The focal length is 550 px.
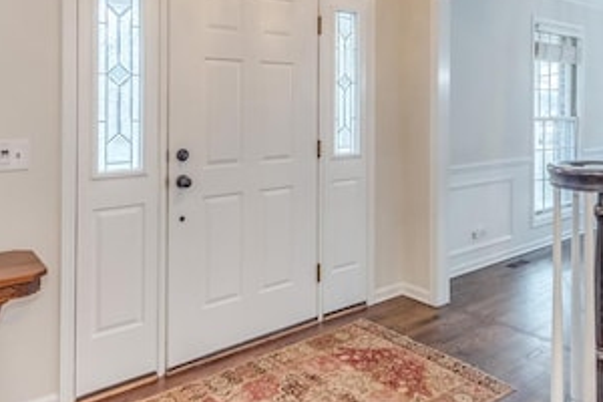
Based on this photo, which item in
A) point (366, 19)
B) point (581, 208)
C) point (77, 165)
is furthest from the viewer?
point (366, 19)

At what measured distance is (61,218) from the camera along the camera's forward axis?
2526mm

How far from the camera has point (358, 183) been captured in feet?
11.6

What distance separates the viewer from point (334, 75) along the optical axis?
3.29m

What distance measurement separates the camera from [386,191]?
12.2 feet

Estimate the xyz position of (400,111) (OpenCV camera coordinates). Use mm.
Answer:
(691, -622, 3696)

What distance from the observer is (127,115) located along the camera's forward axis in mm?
2632

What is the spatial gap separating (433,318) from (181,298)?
1.54 metres

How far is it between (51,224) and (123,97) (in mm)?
626

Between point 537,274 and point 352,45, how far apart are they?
2385 millimetres

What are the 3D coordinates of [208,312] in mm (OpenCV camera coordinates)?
(-465, 548, 3037)

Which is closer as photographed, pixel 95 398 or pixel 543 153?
pixel 95 398

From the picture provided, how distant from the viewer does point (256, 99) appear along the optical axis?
3.00 meters

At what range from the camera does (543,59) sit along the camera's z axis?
4.83m

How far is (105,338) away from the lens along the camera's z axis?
274 cm

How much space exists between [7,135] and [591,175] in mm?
2189

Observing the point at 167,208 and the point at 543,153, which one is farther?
the point at 543,153

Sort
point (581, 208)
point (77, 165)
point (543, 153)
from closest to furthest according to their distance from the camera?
point (581, 208) → point (77, 165) → point (543, 153)

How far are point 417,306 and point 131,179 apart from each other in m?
2.01

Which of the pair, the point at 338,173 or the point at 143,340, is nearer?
the point at 143,340

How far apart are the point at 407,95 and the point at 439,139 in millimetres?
382

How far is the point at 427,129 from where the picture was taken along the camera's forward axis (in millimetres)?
3547

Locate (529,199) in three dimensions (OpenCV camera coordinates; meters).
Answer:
(2.06, -0.02, 4.87)
